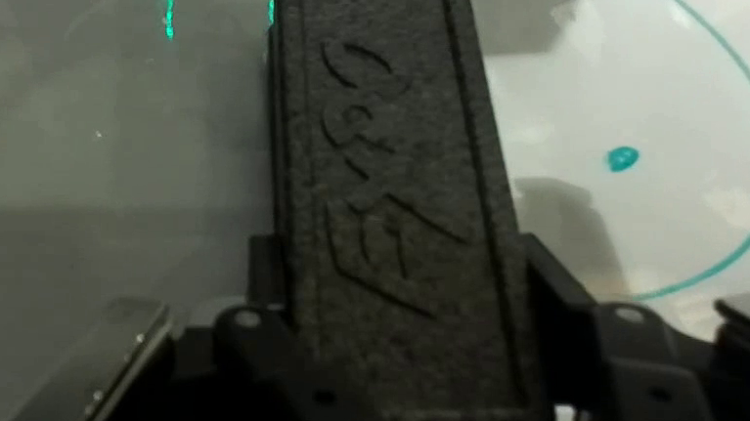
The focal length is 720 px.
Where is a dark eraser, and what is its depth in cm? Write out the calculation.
Location: (396, 213)
Opposite edges: (276, 219), (507, 180)
Size in the image = sqrt((507 - 276)^2 + (219 - 180)^2) = 234 px
Real size ≈ 5.0 cm
Depth = focal length * real size / size in the image = 720 * 5.0 / 234 = 15.4 cm
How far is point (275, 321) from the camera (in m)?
0.121
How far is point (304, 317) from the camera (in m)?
0.139
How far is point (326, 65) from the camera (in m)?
0.167
